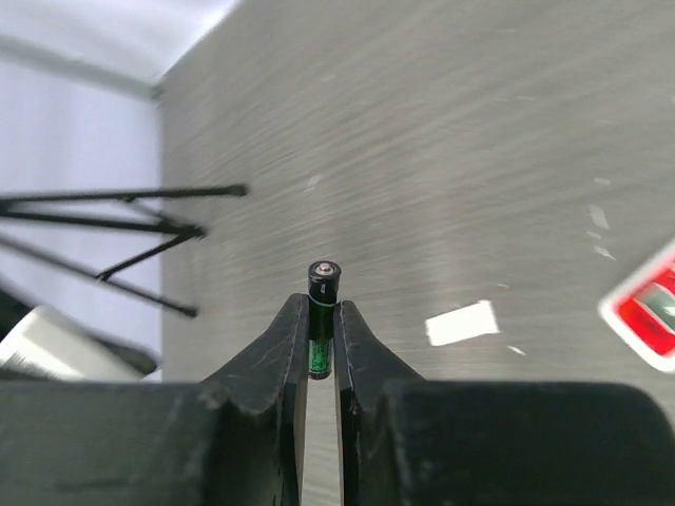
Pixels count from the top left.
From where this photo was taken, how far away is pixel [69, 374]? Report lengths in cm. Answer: I'd say 21.6 cm.
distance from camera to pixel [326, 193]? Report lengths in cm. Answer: I'd estimate 51.8 cm.
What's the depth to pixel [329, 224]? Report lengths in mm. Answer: Close to 511 mm.
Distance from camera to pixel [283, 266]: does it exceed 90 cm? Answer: No.
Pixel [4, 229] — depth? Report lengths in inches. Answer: The camera is 28.7 in from pixel [4, 229].
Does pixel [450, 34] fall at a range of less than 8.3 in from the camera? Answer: No.
